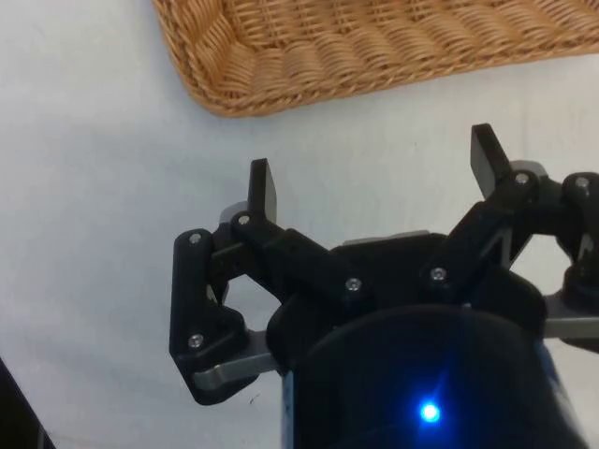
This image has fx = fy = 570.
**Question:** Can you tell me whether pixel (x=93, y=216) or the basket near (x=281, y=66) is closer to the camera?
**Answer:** The basket near (x=281, y=66).

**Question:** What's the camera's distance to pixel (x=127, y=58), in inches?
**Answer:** 16 inches.

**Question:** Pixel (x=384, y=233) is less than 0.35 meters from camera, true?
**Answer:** No.

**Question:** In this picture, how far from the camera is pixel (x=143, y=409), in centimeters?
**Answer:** 60 centimeters.

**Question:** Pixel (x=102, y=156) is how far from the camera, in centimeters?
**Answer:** 46 centimeters.

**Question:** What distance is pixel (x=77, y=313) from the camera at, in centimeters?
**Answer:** 54 centimeters.

